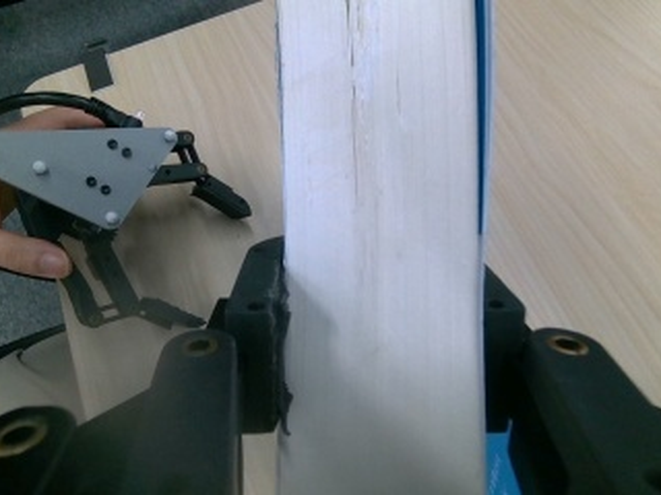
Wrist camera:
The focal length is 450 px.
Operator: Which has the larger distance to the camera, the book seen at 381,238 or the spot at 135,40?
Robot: the spot at 135,40
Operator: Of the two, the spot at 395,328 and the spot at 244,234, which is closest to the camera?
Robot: the spot at 395,328
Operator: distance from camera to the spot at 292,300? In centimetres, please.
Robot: around 8.1 cm
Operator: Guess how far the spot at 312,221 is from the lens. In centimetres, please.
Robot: around 8.1 cm
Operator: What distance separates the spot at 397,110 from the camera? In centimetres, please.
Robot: around 7.9 cm
